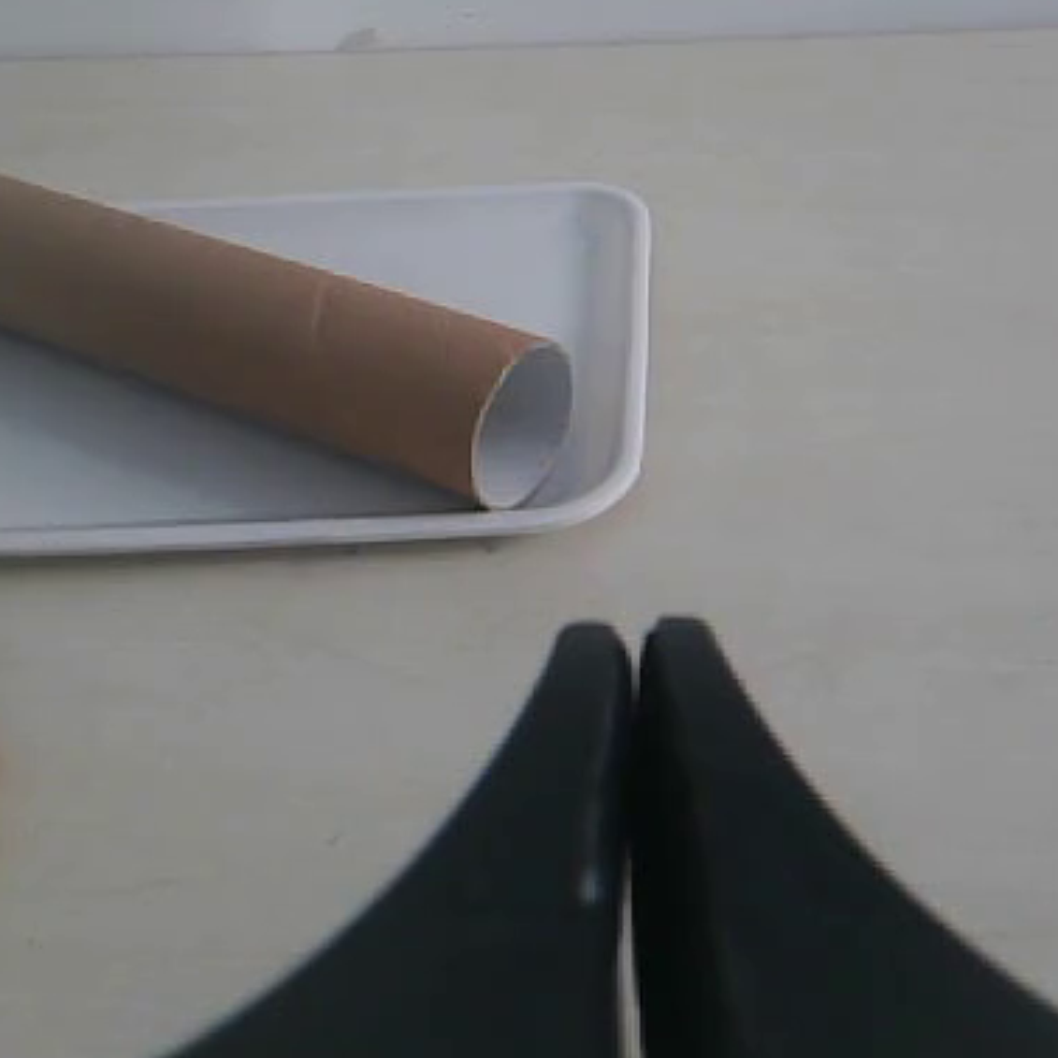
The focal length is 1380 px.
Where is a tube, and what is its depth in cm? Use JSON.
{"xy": [228, 332], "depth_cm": 41.3}
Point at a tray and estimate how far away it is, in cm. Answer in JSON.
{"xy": [604, 242], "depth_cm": 51.6}
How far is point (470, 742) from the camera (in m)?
0.336
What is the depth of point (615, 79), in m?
0.655
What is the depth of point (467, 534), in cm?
38.7
